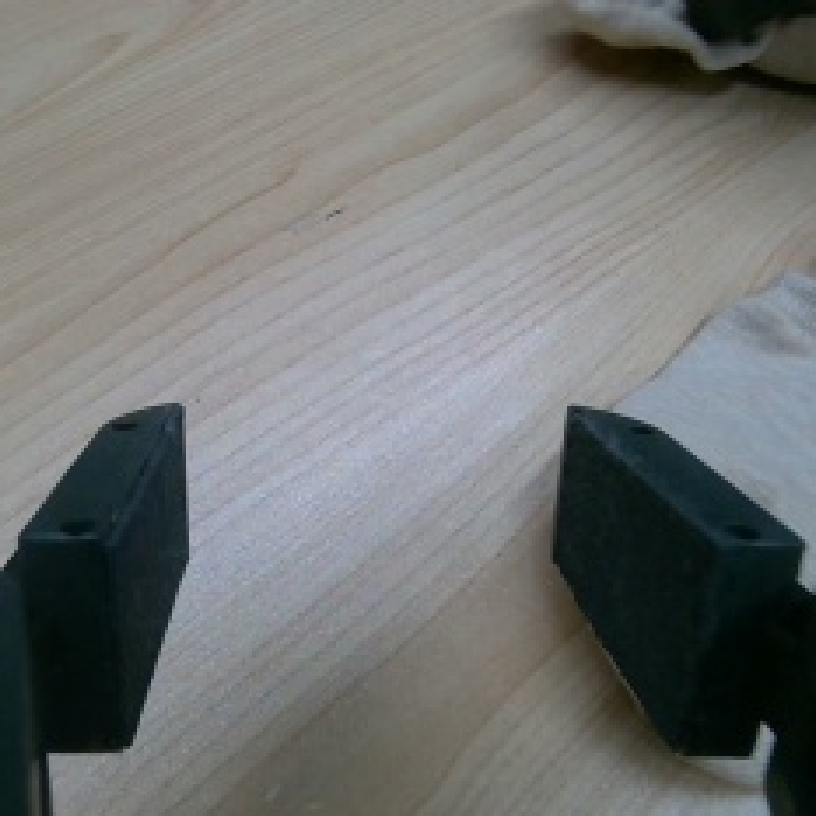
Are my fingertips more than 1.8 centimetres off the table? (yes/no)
yes

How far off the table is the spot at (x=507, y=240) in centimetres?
0.0 centimetres

